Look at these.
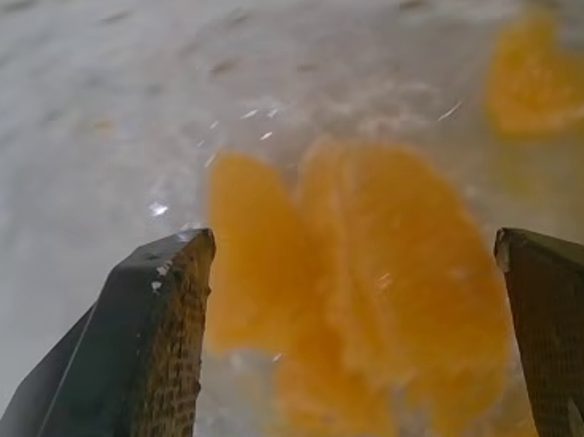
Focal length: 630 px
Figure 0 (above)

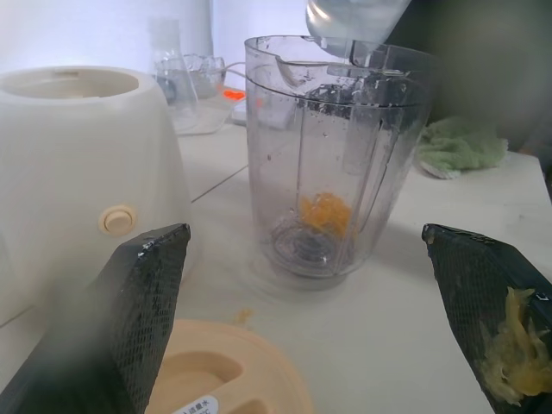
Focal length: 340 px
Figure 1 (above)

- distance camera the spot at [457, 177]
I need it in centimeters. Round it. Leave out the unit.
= 49
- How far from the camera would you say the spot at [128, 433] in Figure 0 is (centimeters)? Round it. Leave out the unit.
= 6
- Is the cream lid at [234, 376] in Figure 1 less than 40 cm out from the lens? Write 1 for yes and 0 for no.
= 1
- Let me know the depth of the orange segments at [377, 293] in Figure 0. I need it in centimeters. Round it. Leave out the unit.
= 10
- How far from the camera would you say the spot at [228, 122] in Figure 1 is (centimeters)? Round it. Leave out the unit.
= 60
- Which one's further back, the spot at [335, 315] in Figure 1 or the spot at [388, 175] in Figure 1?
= spot at [335, 315] in Figure 1
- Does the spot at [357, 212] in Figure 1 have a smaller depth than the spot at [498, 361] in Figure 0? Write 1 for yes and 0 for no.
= 0
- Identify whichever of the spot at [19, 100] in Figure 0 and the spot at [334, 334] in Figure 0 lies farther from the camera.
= spot at [19, 100] in Figure 0
